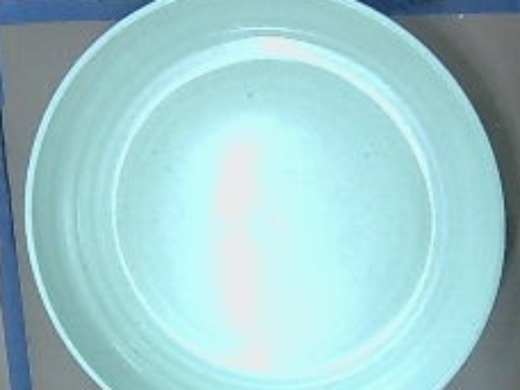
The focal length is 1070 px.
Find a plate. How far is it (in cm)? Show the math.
Position in the image: (263, 210)
Endpoints: (26, 218), (502, 218)
Size in the image = 502 - 26 = 476 px
Real size ≈ 19.6 cm
Distance from the camera = focal length × real size / size in the image = 1070 × 19.6 / 476 = 44.1 cm
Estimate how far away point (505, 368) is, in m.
0.465
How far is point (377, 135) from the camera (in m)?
0.434
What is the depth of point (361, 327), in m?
0.461
